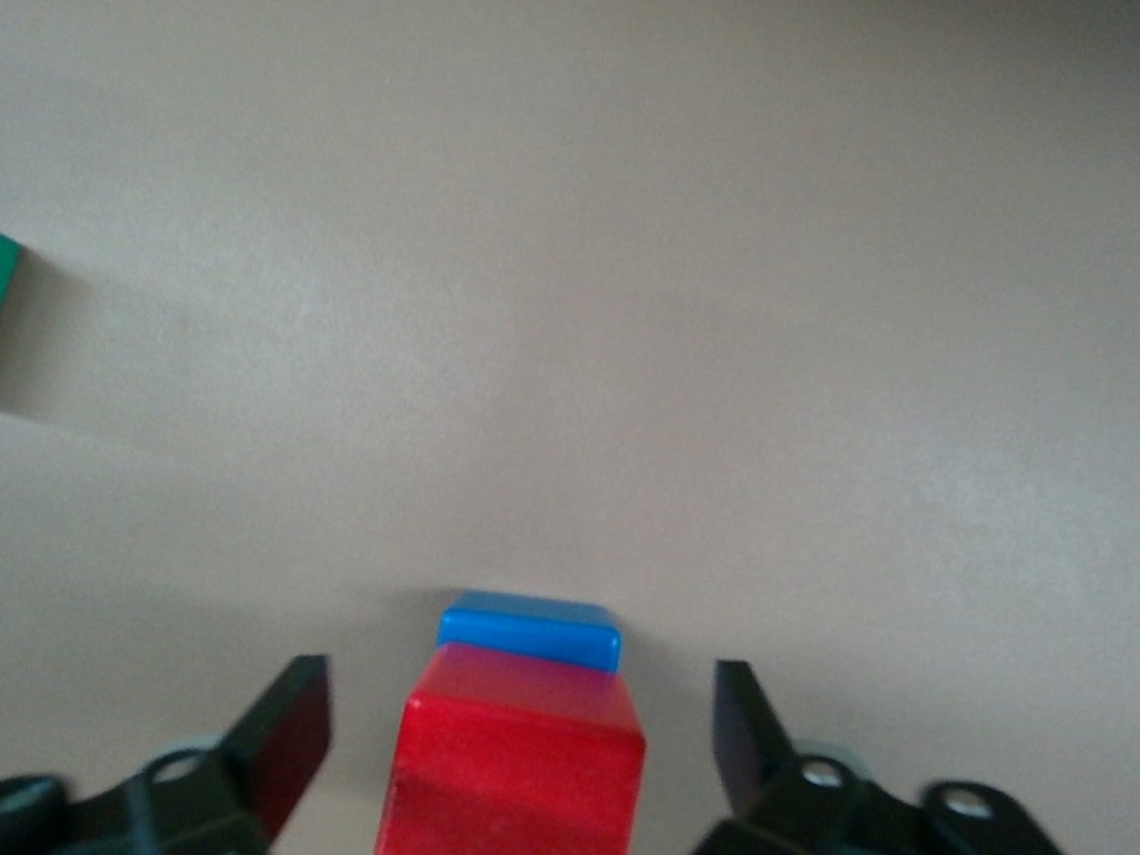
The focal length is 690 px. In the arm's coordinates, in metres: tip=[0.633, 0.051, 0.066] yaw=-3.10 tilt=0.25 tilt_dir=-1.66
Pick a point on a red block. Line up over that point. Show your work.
Red block: at (521, 749)
Going straight down, the gripper lands at: (529, 681)
Offset right in the image: about -0.001 m
Offset up in the image: about -0.007 m
Image right, in the arm's axes = (cos(yaw), sin(yaw)) = (cos(-3.10), sin(-3.10)) = (-0.999, -0.042)
Image up, in the arm's axes = (-sin(yaw), cos(yaw)) = (0.042, -0.999)
Move = offset right * image right + offset up * image up = -0.001 * (-0.999, -0.042) + (-0.007) * (0.042, -0.999) = (0.001, 0.007) m
Target = tip + move = (0.633, 0.051) + (0.001, 0.007) = (0.634, 0.058) m
Distance to move = sqrt(0.001^2 + 0.007^2) = 0.007 m
Lined up before the move (within 0.02 m)? 0.007 < 0.02, so yes
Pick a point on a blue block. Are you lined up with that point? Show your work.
Blue block: at (560, 631)
Going straight down, the gripper lands at: (529, 681)
Offset right in the image: about 0.007 m
Offset up in the image: about 0.008 m
Image right, in the arm's axes = (cos(yaw), sin(yaw)) = (cos(-3.10), sin(-3.10)) = (-0.999, -0.042)
Image up, in the arm's axes = (-sin(yaw), cos(yaw)) = (0.042, -0.999)
Move = offset right * image right + offset up * image up = 0.007 * (-0.999, -0.042) + 0.008 * (0.042, -0.999) = (-0.007, -0.008) m
Target = tip + move = (0.633, 0.051) + (-0.007, -0.008) = (0.626, 0.043) m
Distance to move = sqrt((-0.007)^2 + (-0.008)^2) = 0.011 m
Lined up (within 0.02 m)? 0.011 < 0.02, so yes
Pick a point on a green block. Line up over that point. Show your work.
Green block: at (9, 250)
Going straight down, the gripper lands at: (529, 681)
Offset right in the image: about -0.178 m
Offset up in the image: about 0.131 m
Image right, in the arm's axes = (cos(yaw), sin(yaw)) = (cos(-3.10), sin(-3.10)) = (-0.999, -0.042)
Image up, in the arm's axes = (-sin(yaw), cos(yaw)) = (0.042, -0.999)
Move = offset right * image right + offset up * image up = -0.178 * (-0.999, -0.042) + 0.131 * (0.042, -0.999) = (0.183, -0.123) m
Target = tip + move = (0.633, 0.051) + (0.183, -0.123) = (0.816, -0.072) m
Distance to move = sqrt(0.183^2 + (-0.123)^2) = 0.220 m
Lined up before the move (within 0.02 m)? 0.220 >= 0.02, so no
